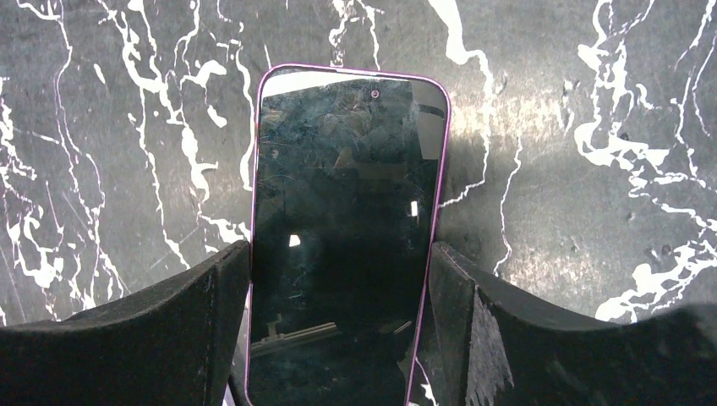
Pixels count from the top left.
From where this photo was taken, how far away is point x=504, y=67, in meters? 0.139 m
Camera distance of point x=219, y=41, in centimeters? 16.4 cm
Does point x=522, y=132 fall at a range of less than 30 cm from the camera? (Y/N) Y
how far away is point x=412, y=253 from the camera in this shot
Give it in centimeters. 14.2 cm
